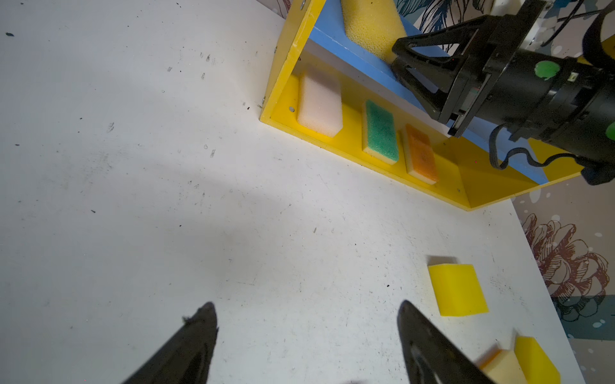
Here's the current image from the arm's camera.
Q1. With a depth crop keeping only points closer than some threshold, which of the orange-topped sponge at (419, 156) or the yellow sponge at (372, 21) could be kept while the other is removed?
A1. the yellow sponge

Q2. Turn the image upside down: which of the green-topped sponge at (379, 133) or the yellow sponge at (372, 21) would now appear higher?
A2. the green-topped sponge

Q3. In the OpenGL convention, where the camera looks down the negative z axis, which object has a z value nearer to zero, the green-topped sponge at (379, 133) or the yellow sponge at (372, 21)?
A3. the yellow sponge

